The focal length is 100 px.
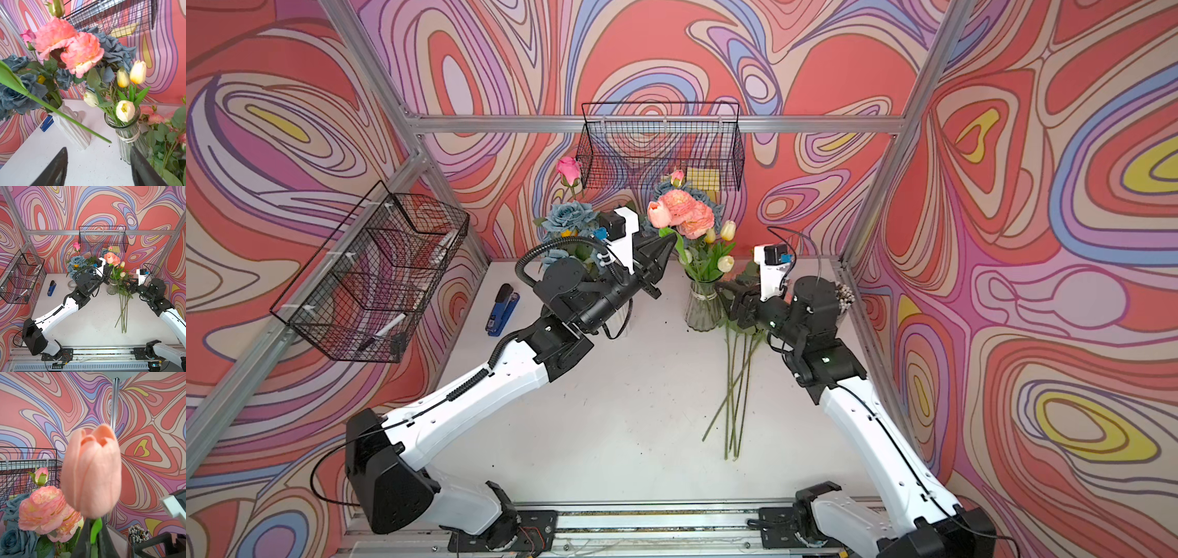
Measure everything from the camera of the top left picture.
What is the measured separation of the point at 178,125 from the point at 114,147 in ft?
0.82

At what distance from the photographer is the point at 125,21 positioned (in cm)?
40.3

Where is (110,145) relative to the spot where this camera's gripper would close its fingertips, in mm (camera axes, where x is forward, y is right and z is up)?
(357, 70, -165)

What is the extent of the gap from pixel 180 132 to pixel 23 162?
743mm

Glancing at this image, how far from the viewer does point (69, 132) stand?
16.78 inches

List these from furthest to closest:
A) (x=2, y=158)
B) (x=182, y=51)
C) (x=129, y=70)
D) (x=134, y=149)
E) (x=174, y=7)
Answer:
(x=2, y=158) → (x=182, y=51) → (x=174, y=7) → (x=129, y=70) → (x=134, y=149)

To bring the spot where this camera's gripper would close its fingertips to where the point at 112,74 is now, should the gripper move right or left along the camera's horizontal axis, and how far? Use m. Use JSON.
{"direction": "right", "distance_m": 0.042}

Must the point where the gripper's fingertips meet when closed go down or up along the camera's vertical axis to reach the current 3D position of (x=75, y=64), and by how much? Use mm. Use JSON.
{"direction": "up", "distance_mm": 95}

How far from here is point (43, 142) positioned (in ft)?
2.08

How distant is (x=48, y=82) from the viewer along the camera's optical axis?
1.009ft

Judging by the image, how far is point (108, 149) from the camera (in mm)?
443

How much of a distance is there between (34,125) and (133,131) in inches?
30.65

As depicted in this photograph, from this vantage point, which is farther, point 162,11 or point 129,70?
point 162,11

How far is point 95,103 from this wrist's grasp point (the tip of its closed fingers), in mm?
141

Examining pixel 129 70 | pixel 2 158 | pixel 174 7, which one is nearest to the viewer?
pixel 129 70

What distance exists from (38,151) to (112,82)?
586mm

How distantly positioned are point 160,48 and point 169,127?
28.5cm

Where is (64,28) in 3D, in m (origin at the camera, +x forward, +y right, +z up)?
(0.165, -0.043, 0.093)

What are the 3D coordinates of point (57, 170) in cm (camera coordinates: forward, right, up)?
(7.2, -2.4, -4.9)

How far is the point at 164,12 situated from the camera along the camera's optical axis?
329 millimetres

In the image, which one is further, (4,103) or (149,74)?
(149,74)

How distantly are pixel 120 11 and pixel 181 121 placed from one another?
1.375 feet

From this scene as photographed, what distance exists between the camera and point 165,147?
319 mm

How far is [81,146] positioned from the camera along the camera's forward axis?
18.82 inches

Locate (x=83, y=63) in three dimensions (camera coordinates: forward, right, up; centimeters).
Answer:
(17.4, -1.6, 4.5)

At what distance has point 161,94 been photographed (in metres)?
0.50
